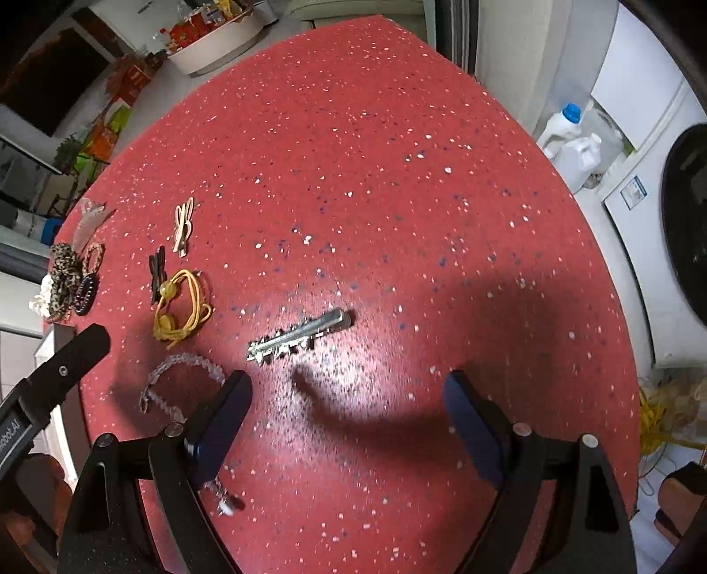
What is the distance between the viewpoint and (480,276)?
0.131 m

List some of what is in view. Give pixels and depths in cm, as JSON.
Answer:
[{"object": "silver barrette", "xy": [296, 337], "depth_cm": 14.2}]

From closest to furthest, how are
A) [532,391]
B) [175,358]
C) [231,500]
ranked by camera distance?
[532,391]
[231,500]
[175,358]

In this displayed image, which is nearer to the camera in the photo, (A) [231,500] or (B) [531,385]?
(B) [531,385]

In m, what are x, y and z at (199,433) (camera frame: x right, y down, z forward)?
(-0.046, 0.041, 0.069)

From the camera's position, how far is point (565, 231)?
122 mm

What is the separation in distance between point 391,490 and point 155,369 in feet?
0.601

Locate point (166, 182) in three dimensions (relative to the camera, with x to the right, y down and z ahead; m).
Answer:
(-0.182, -0.120, 0.212)

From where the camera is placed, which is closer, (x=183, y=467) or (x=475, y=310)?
(x=183, y=467)

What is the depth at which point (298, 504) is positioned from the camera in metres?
0.127

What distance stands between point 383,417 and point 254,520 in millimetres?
118

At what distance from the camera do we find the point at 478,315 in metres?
0.128

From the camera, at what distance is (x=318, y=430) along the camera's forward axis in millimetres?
134

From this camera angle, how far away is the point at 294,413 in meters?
0.139

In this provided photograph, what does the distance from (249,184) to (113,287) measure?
0.185 meters

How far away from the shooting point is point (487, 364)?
122mm

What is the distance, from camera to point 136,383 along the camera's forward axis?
0.171 m

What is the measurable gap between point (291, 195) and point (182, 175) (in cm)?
13.7
